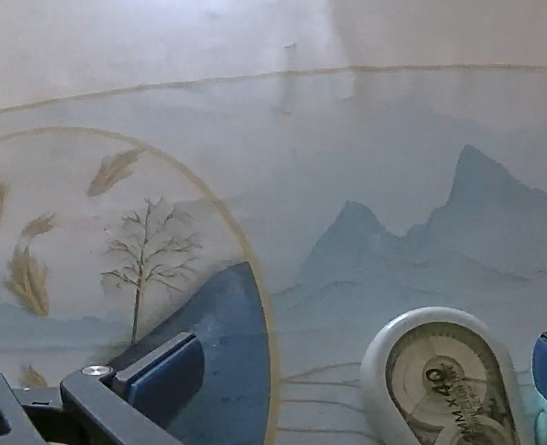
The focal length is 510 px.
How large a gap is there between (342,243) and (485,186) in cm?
7.2

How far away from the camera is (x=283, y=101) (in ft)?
0.83

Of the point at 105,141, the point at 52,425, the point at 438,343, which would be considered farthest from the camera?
the point at 105,141

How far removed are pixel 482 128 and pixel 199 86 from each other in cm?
14.8

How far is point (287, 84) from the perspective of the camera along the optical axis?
262mm

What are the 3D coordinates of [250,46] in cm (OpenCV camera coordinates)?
(-1.6, -10.0, 28.3)

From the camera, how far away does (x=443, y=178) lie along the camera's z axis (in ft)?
0.72

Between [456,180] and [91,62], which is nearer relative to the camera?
[456,180]

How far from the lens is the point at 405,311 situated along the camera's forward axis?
0.18 m

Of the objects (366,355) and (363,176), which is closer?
(366,355)

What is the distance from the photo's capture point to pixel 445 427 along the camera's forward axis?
0.14 metres

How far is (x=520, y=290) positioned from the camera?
0.605 feet

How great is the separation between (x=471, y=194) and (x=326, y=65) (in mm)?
109

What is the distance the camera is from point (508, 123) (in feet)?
0.79

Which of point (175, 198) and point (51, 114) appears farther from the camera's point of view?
point (51, 114)

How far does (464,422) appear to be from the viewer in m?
0.14

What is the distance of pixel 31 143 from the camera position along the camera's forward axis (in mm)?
249

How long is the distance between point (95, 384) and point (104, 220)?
0.430 feet

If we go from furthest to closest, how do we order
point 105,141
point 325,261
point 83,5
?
point 83,5, point 105,141, point 325,261

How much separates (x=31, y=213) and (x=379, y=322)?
6.37 inches

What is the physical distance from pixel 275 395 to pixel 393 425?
0.139 ft

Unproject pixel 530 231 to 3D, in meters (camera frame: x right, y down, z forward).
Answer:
(0.109, 0.004, 0.200)

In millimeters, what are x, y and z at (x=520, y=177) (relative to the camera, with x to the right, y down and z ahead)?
(113, -21, 218)
